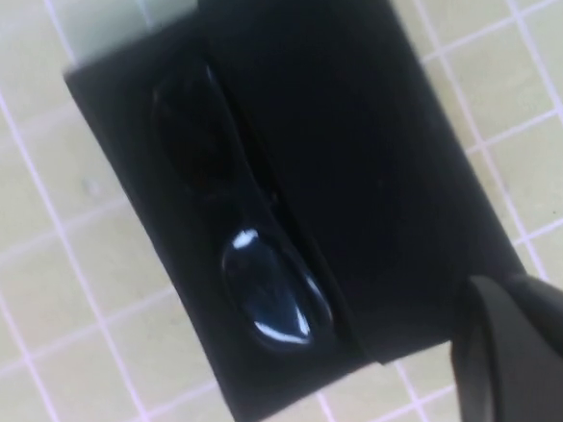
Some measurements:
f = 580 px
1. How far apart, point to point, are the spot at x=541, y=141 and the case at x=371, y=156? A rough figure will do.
102mm
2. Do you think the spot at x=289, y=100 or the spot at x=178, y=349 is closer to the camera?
The spot at x=289, y=100
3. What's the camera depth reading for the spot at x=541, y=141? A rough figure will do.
278mm
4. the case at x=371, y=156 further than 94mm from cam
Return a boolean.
True
